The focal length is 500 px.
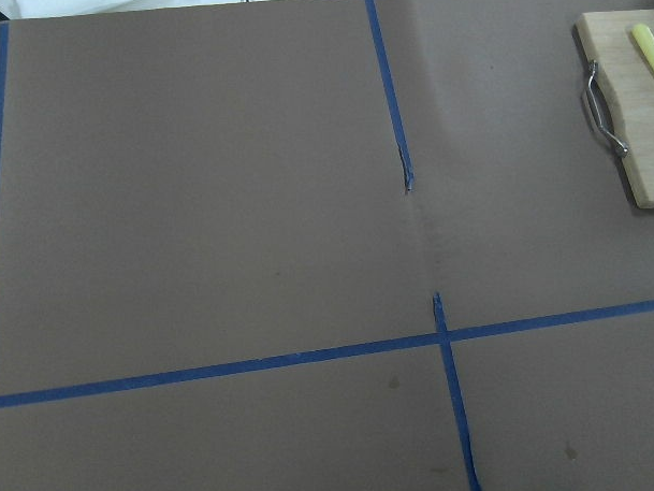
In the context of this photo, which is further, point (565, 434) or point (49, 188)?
point (49, 188)

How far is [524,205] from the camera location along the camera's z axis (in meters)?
0.504

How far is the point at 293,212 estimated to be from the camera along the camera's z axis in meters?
0.488

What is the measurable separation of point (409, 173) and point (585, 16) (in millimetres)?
285

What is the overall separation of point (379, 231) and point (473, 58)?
235 millimetres

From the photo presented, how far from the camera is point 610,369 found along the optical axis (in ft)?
1.499

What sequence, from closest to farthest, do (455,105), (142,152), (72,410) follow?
1. (72,410)
2. (142,152)
3. (455,105)

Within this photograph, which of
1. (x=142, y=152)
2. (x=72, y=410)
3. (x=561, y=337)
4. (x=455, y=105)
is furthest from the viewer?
(x=455, y=105)

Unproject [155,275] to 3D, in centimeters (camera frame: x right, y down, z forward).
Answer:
(-15.8, 2.8, 46.1)

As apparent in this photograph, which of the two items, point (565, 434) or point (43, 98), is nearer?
point (565, 434)

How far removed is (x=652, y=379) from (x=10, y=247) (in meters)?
0.604

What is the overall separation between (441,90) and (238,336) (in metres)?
0.335

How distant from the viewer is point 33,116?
0.504 m

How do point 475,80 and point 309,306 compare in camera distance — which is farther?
point 475,80

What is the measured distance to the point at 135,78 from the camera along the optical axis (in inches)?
20.61

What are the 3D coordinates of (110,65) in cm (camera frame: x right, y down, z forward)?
(-22.8, -19.0, 52.7)

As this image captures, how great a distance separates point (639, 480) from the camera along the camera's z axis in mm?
428

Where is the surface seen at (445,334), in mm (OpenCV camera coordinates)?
(109, 82, 459)

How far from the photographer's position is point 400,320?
460 millimetres

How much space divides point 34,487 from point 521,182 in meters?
0.519

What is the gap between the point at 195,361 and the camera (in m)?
0.439

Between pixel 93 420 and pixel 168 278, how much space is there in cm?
13.3

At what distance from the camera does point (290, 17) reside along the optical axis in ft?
1.833
